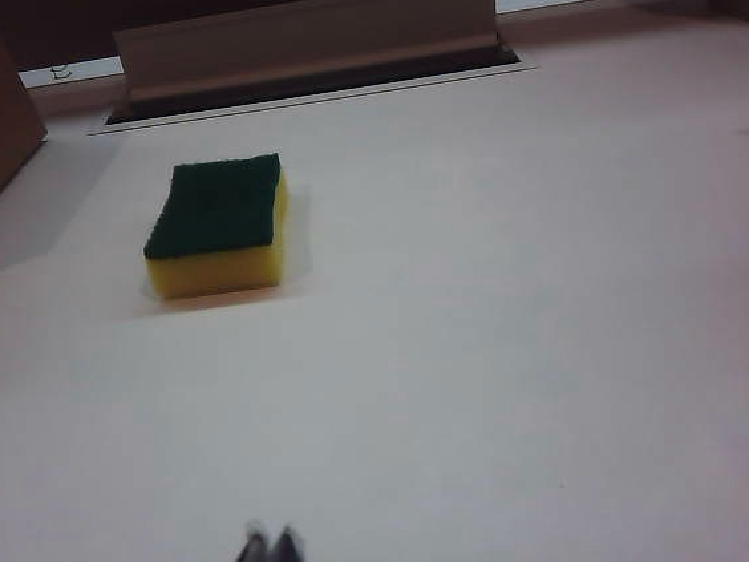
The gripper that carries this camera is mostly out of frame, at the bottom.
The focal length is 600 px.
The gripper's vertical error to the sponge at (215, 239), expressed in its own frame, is 6 cm down.
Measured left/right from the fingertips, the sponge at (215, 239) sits 6 cm to the left.
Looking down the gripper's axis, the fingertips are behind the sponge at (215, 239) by 23 cm.
